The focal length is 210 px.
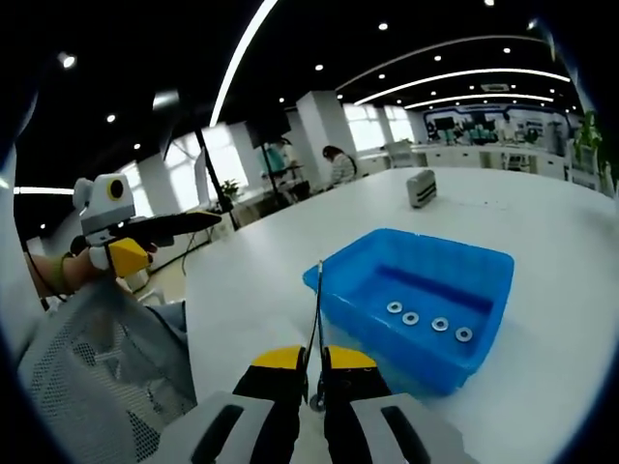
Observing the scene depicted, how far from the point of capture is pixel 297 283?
0.284 m

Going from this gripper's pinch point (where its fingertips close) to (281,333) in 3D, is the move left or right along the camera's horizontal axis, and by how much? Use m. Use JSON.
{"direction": "left", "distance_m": 0.036}

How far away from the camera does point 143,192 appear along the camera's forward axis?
3.046 m

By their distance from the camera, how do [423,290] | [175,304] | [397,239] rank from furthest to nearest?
[175,304] > [397,239] > [423,290]

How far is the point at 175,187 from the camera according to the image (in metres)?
3.426

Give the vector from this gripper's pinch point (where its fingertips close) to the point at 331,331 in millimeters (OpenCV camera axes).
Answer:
(14, 19, 60)

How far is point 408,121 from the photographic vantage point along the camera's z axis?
5.275m

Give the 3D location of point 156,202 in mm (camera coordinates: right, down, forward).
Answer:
(-3232, -939, 3253)

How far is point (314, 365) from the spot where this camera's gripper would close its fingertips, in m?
0.047

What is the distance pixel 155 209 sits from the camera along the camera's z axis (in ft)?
10.713

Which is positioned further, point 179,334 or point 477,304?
point 179,334

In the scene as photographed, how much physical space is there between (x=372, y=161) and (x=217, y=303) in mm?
3410

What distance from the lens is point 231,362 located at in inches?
6.88

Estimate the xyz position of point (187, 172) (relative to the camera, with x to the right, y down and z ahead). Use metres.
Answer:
(-2.617, -1.577, 3.488)

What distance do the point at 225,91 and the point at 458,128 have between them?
5517 millimetres

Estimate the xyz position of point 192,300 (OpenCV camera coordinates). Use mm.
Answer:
(-219, 97, 321)

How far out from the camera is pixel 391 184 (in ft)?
2.334

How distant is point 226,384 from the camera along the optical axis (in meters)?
0.148

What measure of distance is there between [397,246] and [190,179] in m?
4.506

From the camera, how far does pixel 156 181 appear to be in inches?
124.30

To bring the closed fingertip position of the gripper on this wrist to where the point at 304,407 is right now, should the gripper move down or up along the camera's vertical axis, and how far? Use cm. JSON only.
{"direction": "down", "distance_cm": 5.7}

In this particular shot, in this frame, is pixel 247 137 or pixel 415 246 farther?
pixel 247 137

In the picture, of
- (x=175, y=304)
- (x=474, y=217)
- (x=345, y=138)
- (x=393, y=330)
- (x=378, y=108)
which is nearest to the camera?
(x=393, y=330)

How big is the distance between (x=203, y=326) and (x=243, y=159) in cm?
459.9

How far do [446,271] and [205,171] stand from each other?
2.576 feet

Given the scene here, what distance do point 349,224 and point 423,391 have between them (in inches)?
14.42

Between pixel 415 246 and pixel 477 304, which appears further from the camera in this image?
pixel 415 246
